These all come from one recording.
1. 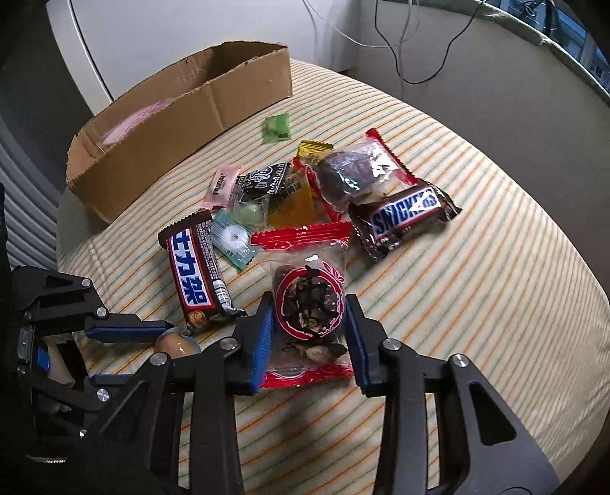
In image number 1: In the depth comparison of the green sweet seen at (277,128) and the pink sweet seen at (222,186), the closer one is the pink sweet.
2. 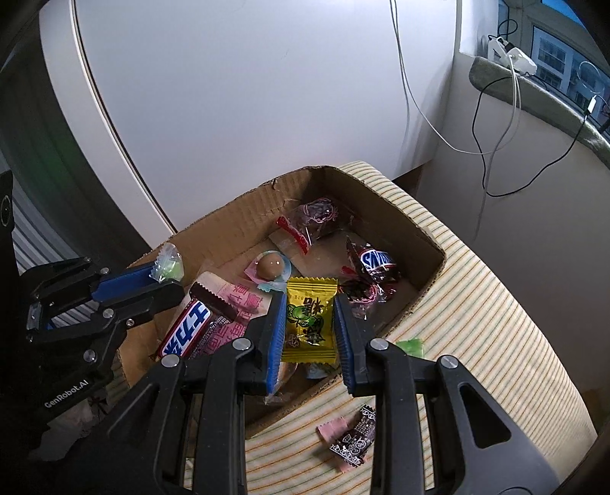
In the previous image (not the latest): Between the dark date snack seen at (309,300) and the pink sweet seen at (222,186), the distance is 4.7 in.
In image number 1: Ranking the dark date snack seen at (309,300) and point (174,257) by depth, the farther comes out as point (174,257).
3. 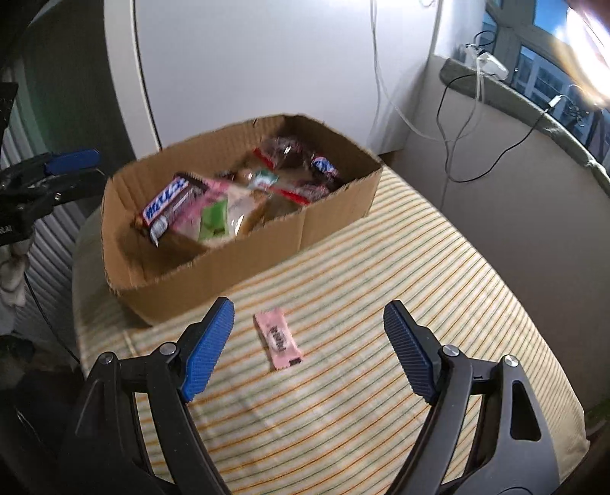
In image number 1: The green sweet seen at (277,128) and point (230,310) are 6.6 in apart.
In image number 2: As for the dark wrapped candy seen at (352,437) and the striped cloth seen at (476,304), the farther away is the striped cloth.
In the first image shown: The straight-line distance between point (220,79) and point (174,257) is 6.1 in.
